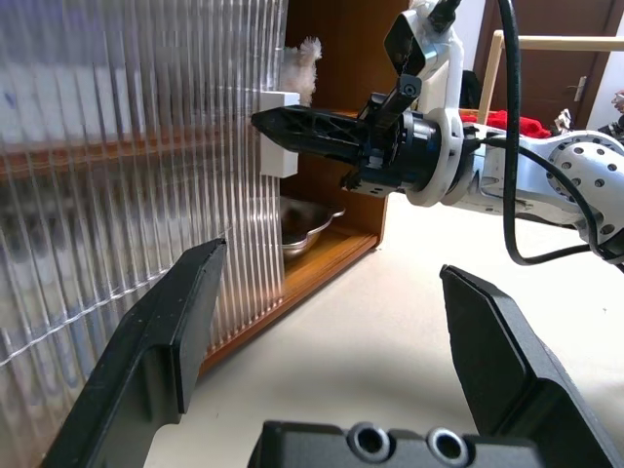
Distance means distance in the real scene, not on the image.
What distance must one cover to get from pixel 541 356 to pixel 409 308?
316 mm

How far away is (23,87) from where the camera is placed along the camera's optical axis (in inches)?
5.68

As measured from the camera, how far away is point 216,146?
0.229 m

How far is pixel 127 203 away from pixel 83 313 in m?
0.057

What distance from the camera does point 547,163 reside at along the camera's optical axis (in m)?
0.234

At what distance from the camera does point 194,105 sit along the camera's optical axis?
207 millimetres

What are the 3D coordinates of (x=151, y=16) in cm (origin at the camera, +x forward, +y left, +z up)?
(17.4, 7.3, 10.0)

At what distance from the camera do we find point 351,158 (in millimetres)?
251

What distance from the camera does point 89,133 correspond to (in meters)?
0.168

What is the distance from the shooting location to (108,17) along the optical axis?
0.159 metres

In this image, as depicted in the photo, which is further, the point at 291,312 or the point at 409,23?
the point at 291,312

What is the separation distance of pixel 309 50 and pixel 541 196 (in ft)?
0.783

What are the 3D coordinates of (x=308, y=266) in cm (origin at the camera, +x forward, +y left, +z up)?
(39.9, 0.3, -3.3)

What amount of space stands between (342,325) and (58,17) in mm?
290

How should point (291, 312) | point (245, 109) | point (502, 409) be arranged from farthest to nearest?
1. point (291, 312)
2. point (245, 109)
3. point (502, 409)

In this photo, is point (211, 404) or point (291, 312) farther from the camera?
point (291, 312)

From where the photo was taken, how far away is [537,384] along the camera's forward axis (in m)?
0.068

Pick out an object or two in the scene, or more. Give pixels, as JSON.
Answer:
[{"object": "steel bowl", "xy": [306, 226]}]
